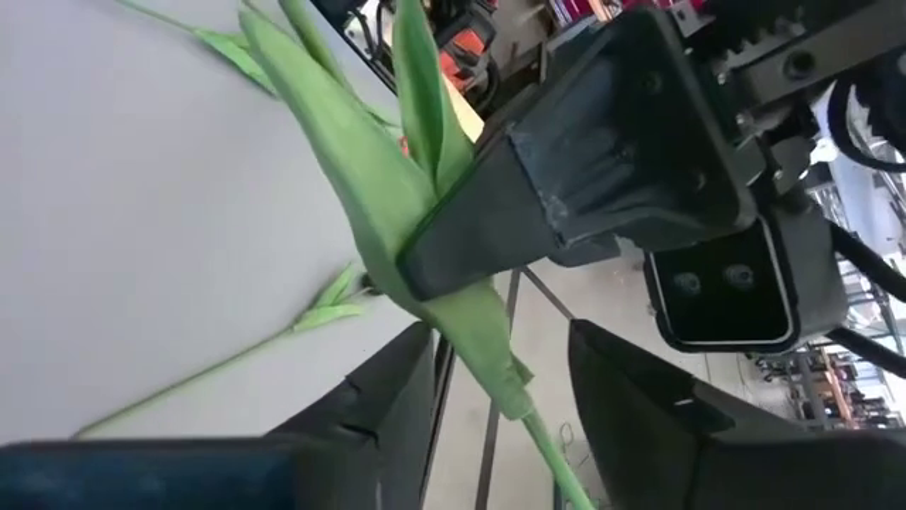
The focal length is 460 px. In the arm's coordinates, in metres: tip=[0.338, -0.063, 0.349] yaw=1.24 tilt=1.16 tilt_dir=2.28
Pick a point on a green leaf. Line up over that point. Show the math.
Green leaf: at (435, 136)
Going straight down, the gripper lands at: (499, 334)
Offset right in the picture ≈ -0.029 m
Offset up in the picture ≈ 0.039 m
Picture right, in the arm's axes = (cos(yaw), sin(yaw)) = (cos(1.24), sin(1.24)) = (0.325, 0.946)
Picture up, in the arm's axes = (-sin(yaw), cos(yaw)) = (-0.946, 0.325)
Move = offset right · picture right + offset up · picture up = -0.029 · (0.325, 0.946) + 0.039 · (-0.946, 0.325) = (-0.046, -0.015) m
Goal = tip + move = (0.338, -0.063) + (-0.046, -0.015) = (0.292, -0.078) m
Length of the move = √((-0.046)² + (-0.015)²) = 0.048 m
Lined up before moving (within 0.02 m)? 0.048 ≥ 0.02, so no
